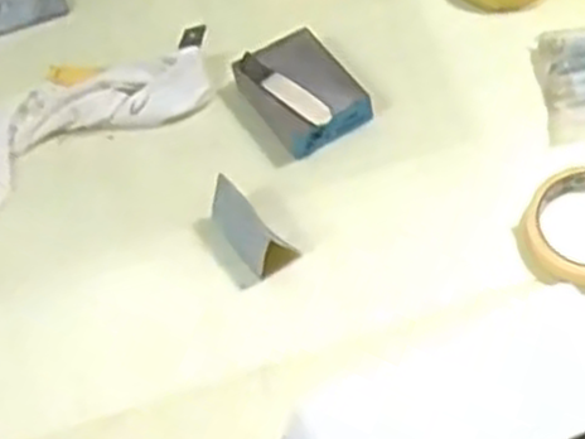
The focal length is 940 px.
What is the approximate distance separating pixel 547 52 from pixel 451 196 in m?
0.145

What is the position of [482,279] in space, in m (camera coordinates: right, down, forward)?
(0.130, 0.040, 0.636)

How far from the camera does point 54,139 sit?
0.755m

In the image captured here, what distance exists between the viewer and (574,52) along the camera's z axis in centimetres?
71.9

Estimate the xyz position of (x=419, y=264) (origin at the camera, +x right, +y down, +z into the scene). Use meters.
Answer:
(0.088, 0.031, 0.653)

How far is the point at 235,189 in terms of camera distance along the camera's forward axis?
26.60 inches

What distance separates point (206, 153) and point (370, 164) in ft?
0.397

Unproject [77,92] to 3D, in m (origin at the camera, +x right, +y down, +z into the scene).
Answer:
(-0.160, -0.094, 0.763)

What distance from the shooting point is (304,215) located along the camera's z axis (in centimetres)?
68.7

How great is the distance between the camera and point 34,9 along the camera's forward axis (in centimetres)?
84.5

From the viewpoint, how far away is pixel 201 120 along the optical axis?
2.453 ft

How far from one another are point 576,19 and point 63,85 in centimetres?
40.6

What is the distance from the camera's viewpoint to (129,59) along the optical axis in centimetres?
77.3

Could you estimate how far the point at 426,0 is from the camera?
31.58 inches

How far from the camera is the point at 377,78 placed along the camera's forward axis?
0.763 metres

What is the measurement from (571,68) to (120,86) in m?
0.345

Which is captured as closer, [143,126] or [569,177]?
[569,177]

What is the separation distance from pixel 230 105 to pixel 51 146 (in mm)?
137

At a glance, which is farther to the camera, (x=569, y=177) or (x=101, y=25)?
(x=101, y=25)

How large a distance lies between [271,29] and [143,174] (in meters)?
0.180
